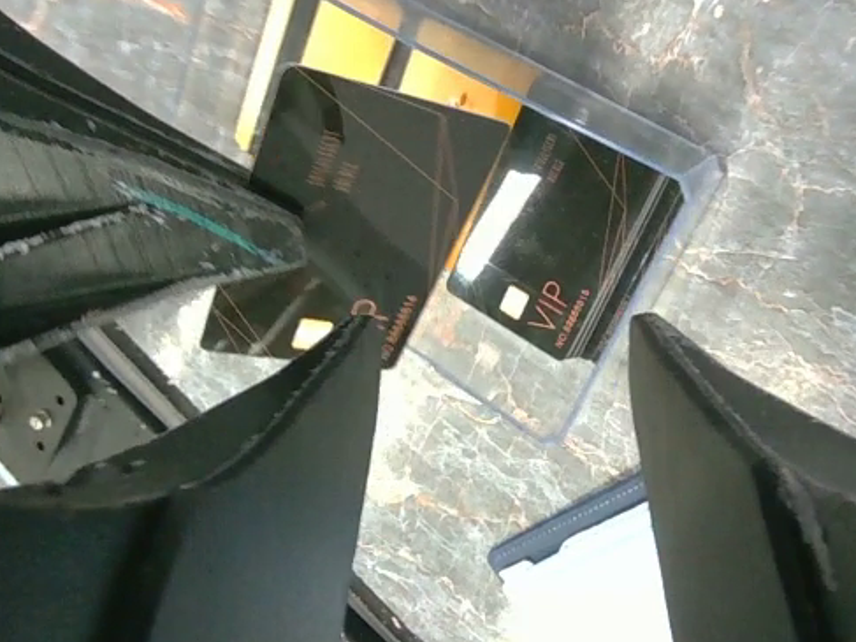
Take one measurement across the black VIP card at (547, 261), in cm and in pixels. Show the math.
Real size ~ 7.7 cm
Endpoints: (513, 331), (606, 146)
Size in the image = sqrt((606 - 513)**2 + (331 - 146)**2) = 207 px
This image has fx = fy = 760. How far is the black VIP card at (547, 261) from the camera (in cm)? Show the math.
Distance from the camera = focal length * real size / size in the image = 760 * 7.7 / 207 = 28.3 cm
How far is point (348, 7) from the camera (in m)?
0.304
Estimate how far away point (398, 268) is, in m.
0.191
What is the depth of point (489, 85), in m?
0.280
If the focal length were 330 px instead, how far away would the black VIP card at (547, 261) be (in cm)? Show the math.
Distance from the camera = focal length * real size / size in the image = 330 * 7.7 / 207 = 12.3 cm
